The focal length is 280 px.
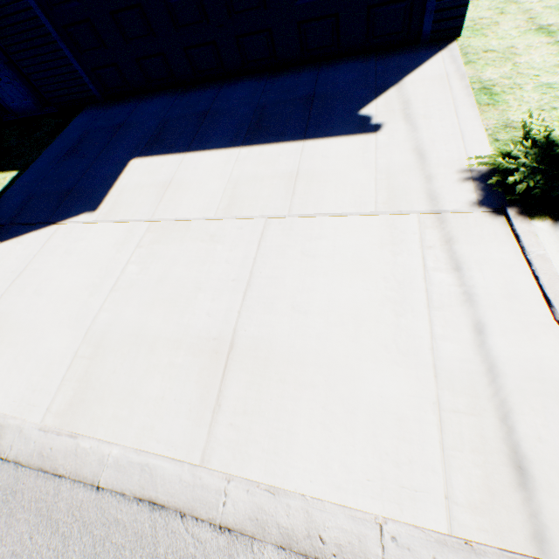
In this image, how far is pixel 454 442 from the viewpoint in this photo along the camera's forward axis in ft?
7.68

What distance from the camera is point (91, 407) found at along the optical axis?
323 cm

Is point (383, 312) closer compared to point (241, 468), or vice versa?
point (241, 468)

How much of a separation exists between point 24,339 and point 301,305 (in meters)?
4.00

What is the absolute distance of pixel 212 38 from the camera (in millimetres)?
6664

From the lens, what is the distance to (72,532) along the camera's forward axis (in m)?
2.64

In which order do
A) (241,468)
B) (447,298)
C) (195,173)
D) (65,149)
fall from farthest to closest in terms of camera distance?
(65,149)
(195,173)
(447,298)
(241,468)

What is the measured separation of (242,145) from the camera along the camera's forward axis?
5520 millimetres

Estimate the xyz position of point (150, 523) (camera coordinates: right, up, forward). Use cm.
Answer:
(-117, -221, 253)

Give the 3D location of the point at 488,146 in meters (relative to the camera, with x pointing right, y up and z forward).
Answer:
(3.04, 1.94, 4.07)

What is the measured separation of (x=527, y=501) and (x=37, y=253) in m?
7.23

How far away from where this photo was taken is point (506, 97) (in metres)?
4.55

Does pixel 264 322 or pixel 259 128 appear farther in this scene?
pixel 259 128

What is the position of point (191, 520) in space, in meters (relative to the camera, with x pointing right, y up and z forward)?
(-0.78, -2.13, 2.48)

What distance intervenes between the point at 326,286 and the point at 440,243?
1.48m

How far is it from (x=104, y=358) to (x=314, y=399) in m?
2.67

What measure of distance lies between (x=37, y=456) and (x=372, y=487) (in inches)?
139

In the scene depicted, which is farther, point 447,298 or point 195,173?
point 195,173

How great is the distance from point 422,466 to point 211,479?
186 centimetres

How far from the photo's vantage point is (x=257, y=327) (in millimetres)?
3271

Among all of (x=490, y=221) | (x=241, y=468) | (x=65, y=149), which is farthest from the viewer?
(x=65, y=149)

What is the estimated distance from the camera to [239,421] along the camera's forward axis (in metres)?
2.81

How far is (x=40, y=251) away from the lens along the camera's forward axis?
509cm
